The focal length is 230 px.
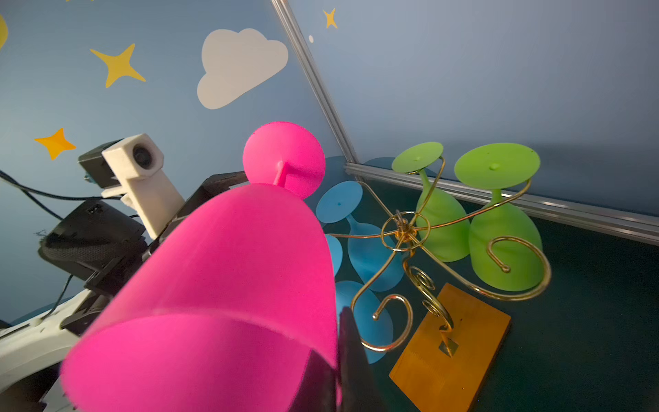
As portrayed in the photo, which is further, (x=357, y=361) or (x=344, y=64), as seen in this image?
(x=344, y=64)

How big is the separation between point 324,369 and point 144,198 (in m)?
0.214

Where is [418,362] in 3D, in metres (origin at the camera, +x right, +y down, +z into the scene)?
(0.158, 0.299, 0.424)

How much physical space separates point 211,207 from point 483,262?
0.346m

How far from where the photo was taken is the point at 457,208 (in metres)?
0.354

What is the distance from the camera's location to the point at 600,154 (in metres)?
0.388

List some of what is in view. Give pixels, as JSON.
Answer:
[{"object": "pink bowl", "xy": [232, 285]}]

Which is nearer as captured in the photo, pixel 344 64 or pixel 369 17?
pixel 369 17

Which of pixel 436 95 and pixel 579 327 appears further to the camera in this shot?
pixel 436 95

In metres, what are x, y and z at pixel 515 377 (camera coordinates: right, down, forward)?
(0.291, 0.281, 0.367)

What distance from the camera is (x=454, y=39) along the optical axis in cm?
43.4

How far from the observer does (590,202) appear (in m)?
0.442

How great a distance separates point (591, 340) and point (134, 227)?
0.650 metres

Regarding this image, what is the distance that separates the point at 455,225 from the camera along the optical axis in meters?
0.351

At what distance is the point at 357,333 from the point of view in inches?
3.03

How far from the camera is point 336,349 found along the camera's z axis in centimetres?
6.7

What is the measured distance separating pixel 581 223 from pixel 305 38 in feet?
2.611

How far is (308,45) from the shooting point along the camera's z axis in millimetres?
740
